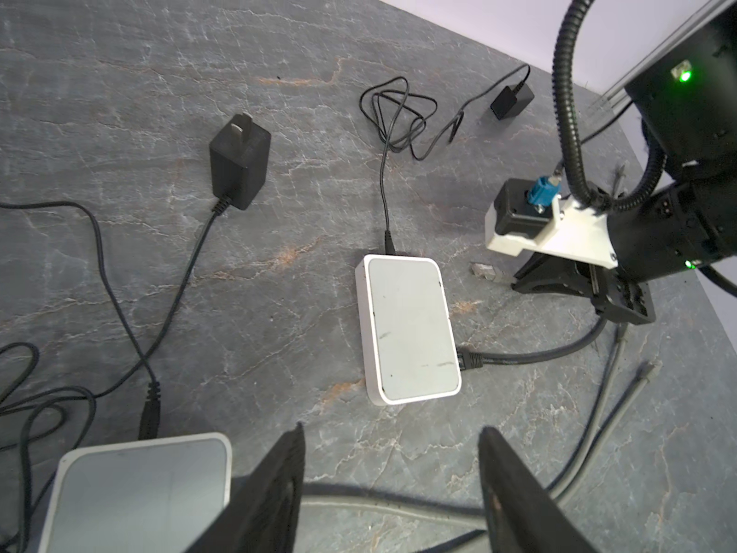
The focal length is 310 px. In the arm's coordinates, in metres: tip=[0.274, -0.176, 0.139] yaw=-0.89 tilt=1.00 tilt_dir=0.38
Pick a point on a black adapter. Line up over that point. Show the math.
Black adapter: pixel (239, 160)
Going straight down, the gripper lands at: (296, 447)
Error right in the picture ≈ -0.064 m
Error up in the picture ≈ 0.151 m
Picture right, in the arm's axes = (cos(yaw), sin(yaw)) = (cos(-0.89), sin(-0.89)) = (0.629, -0.777)
Picture up, in the arm's axes = (-sin(yaw), cos(yaw)) = (0.777, 0.629)
Move = error right × picture right + error up × picture up = -0.064 × (0.629, -0.777) + 0.151 × (0.777, 0.629) = (0.077, 0.145) m
New position = tip + move = (0.274, -0.176) + (0.077, 0.145) = (0.351, -0.031) m
Length of the move = √(0.077² + 0.145²) = 0.164 m
Lined up to begin with (within 0.02 m)? 0.164 ≥ 0.02, so no
